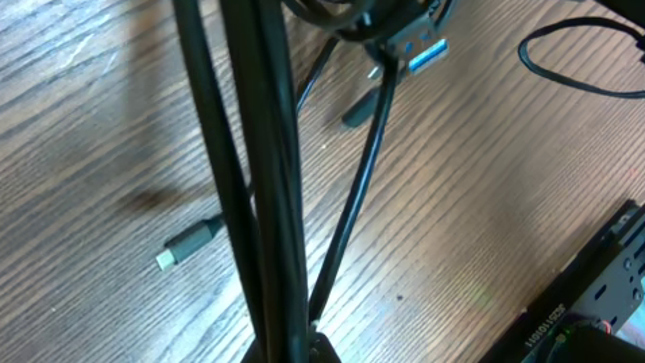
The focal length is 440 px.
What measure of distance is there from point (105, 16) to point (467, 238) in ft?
0.856

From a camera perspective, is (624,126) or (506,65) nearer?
(506,65)

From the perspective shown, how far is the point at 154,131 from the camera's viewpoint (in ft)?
0.672

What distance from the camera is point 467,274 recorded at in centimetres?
32.4

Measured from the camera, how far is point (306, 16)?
217 millimetres

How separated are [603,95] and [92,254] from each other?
378 mm

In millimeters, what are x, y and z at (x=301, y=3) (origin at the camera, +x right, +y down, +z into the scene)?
(-10, -86, 215)

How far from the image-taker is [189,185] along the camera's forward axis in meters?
0.217

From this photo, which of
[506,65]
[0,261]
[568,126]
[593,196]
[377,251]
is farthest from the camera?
[593,196]

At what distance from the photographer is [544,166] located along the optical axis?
1.119ft

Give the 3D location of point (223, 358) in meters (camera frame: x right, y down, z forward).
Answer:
(-0.057, 0.101, 0.243)

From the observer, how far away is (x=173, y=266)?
0.220 meters

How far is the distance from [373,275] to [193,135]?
0.474 ft

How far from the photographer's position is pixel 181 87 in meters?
0.207

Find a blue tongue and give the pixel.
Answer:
[428, 56]

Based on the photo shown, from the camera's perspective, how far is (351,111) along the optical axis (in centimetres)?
24.8

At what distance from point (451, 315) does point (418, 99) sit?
0.161 m

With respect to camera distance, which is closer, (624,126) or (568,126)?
(568,126)
